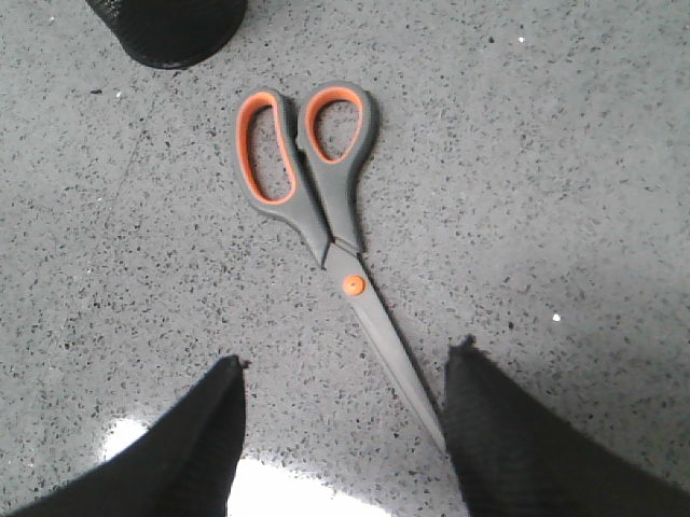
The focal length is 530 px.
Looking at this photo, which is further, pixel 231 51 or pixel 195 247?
pixel 231 51

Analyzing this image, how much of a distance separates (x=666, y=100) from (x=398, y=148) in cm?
12.8

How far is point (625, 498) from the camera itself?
62 millimetres

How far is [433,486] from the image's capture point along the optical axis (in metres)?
0.219

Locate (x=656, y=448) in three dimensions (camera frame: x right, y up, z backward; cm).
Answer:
(12.0, -7.9, -20.8)

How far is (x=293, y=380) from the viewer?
0.243 meters

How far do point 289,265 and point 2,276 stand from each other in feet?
0.523

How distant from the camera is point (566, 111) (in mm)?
261

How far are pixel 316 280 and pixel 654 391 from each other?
0.151 metres

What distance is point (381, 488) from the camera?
22.3 cm

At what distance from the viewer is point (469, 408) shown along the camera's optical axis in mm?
98

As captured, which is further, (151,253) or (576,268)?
(151,253)

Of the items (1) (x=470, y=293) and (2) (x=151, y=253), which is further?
(2) (x=151, y=253)

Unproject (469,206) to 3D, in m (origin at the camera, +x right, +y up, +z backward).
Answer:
(0.058, 0.020, -0.254)

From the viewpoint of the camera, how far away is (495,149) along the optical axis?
261 millimetres

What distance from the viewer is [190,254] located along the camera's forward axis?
10.75 inches

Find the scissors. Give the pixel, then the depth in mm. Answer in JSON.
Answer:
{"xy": [318, 198], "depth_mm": 265}
